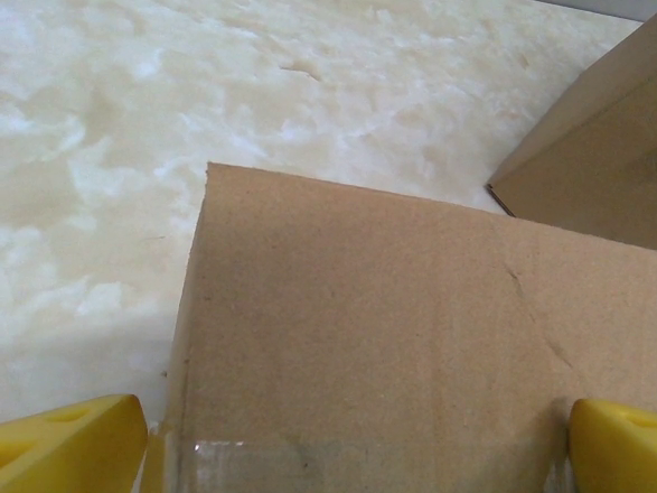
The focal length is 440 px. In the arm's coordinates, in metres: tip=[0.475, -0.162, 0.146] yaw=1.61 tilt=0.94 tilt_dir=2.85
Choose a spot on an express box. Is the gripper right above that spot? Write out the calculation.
Express box: pixel (381, 324)
Where the gripper would land: (354, 420)
Gap right in the picture ≈ -0.003 m
Gap up in the picture ≈ 0.016 m
Picture right, in the arm's axes = (cos(yaw), sin(yaw)) = (cos(1.61), sin(1.61)) = (-0.039, 0.999)
Picture up, in the arm's axes = (-sin(yaw), cos(yaw)) = (-0.999, -0.039)
Move = gap right × picture right + gap up × picture up = -0.003 × (-0.039, 0.999) + 0.016 × (-0.999, -0.039) = (-0.016, -0.004) m
Target = tip + move = (0.475, -0.162) + (-0.016, -0.004) = (0.459, -0.166) m
Length of the move = √((-0.016)² + (-0.004)²) = 0.016 m
Lined up (within 0.02 m)? 0.016 < 0.02, so yes
